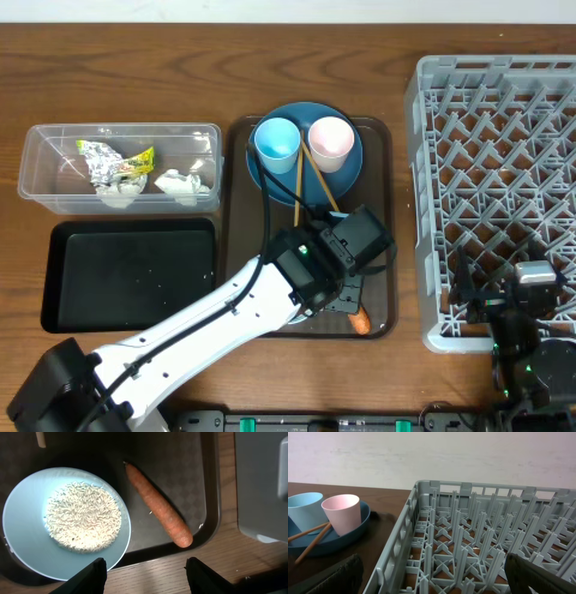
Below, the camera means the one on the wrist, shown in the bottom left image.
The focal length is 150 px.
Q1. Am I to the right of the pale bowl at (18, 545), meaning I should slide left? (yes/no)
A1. Yes

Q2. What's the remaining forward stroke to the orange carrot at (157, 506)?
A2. 9.0cm

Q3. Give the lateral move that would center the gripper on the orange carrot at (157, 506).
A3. 1.6cm to the right

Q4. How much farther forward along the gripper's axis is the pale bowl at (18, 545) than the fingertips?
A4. 4.5cm

